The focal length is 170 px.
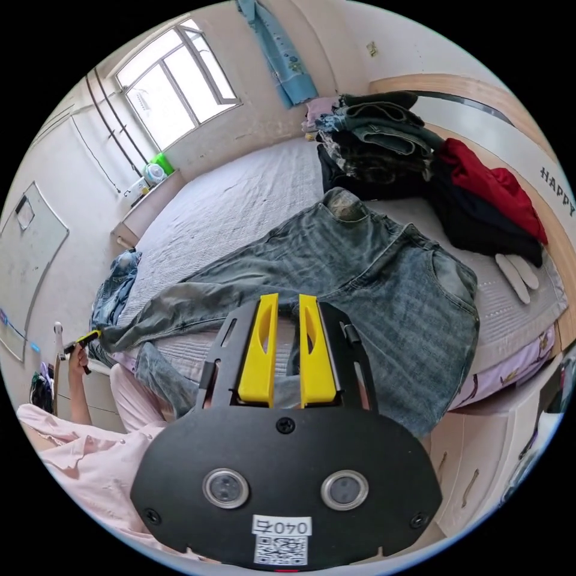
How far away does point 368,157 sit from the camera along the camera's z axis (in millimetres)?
315

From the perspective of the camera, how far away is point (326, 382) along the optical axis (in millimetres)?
63

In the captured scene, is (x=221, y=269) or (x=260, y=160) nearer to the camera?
(x=221, y=269)

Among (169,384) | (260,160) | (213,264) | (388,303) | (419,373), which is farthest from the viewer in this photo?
(260,160)

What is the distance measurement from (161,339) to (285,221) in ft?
1.585

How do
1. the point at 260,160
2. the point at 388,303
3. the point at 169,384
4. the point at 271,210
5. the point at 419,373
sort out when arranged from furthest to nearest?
1. the point at 260,160
2. the point at 271,210
3. the point at 169,384
4. the point at 388,303
5. the point at 419,373

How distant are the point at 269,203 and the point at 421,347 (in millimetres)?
643

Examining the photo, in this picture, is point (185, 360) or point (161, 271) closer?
point (185, 360)

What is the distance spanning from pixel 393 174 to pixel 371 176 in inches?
2.59

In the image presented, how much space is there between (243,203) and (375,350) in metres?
0.731

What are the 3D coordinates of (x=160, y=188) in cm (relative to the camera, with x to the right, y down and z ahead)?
(-145.8, -119.0, 132.9)

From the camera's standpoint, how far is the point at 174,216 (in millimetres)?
974

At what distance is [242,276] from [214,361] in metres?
0.331

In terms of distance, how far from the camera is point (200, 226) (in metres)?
0.687

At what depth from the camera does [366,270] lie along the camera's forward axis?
0.283 metres

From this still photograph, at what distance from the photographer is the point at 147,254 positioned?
0.795 meters

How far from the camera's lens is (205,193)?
1004mm

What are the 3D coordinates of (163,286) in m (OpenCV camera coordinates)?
(-0.460, -0.030, 0.510)

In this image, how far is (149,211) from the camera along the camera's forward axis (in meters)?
1.238

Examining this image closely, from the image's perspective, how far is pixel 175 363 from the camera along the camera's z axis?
0.323 metres

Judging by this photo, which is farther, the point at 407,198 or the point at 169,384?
the point at 407,198

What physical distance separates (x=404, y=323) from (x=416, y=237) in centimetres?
18.7

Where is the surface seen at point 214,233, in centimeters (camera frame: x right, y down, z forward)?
(-29.2, -23.5, 58.7)
